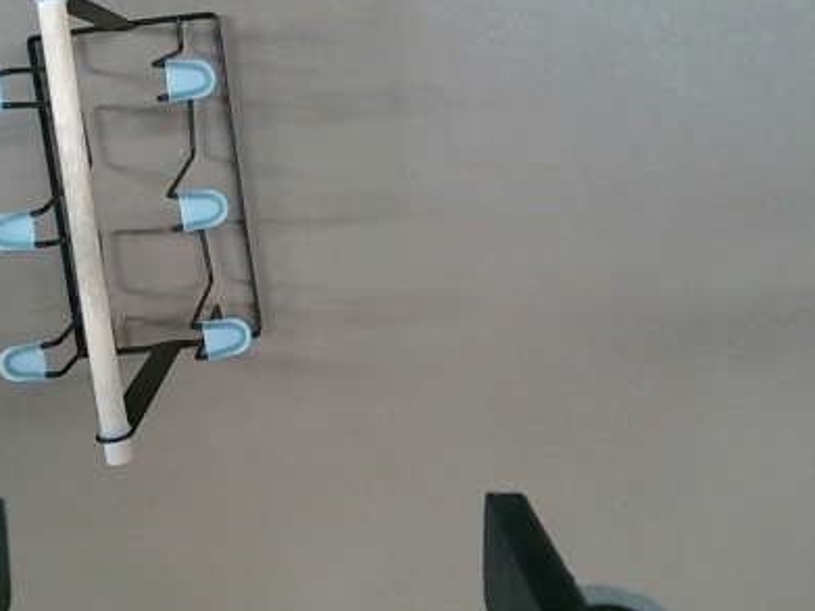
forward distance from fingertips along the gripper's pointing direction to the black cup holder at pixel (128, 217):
406 millimetres
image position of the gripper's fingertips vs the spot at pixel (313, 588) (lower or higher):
Higher
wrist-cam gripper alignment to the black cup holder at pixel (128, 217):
Left 111 millimetres / up 18 millimetres
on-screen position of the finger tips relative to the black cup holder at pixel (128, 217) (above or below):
Below
